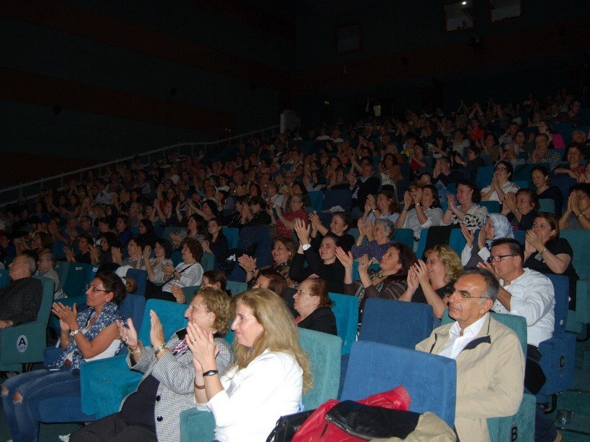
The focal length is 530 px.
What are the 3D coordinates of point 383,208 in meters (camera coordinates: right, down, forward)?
(0.81, -0.11, 4.90)

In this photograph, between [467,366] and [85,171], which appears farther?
[85,171]

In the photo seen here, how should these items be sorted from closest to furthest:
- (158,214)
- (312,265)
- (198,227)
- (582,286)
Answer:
(582,286) < (312,265) < (198,227) < (158,214)

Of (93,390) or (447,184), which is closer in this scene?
(93,390)

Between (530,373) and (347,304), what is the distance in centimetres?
94

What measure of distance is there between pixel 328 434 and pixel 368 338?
3.84 feet

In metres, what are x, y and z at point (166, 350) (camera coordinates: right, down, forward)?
(-0.55, 0.56, 2.25)

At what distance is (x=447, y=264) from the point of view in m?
2.93

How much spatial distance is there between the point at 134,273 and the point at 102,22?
855 centimetres

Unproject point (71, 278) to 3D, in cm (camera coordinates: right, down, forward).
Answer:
(-220, 57, 511)

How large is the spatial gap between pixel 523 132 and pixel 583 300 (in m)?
4.41

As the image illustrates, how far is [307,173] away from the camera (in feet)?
24.2

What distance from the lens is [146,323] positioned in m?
3.02

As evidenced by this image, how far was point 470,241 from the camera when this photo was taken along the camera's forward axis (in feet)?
12.3

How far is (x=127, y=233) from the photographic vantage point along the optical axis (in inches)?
252

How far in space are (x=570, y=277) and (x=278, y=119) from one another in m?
12.4

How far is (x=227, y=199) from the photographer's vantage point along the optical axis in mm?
7022

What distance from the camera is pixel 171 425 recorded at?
2.11m

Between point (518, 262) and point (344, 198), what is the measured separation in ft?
11.4

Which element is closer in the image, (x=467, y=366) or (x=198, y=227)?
(x=467, y=366)

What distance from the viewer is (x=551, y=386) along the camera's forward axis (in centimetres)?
254

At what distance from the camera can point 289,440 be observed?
1.66 meters

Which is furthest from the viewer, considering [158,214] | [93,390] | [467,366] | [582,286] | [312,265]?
[158,214]
